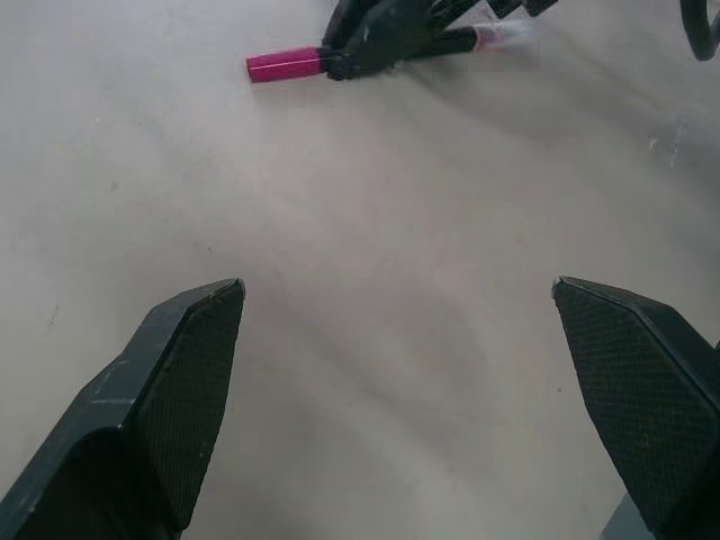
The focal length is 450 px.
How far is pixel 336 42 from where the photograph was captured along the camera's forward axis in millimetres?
193

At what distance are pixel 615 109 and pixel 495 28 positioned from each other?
0.231 ft

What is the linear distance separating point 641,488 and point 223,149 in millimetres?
156

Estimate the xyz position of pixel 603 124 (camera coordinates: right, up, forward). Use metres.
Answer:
(0.112, 0.068, 0.203)

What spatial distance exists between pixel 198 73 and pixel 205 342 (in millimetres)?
141

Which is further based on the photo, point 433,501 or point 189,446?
point 433,501

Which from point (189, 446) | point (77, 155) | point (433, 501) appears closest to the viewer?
point (189, 446)

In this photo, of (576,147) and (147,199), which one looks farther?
(576,147)

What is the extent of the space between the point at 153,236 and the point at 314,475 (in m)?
0.089

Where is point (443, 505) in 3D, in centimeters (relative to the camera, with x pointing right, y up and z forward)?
(2.4, -6.8, 12.8)

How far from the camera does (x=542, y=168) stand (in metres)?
0.187

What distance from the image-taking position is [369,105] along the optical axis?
186 mm

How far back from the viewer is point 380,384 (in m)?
0.139

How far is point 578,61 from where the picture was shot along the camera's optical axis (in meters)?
0.218

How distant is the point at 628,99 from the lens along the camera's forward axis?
0.213 metres

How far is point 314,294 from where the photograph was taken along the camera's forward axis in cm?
14.7

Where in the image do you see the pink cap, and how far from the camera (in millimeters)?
(285,65), 182 millimeters

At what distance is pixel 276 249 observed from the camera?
0.498 ft
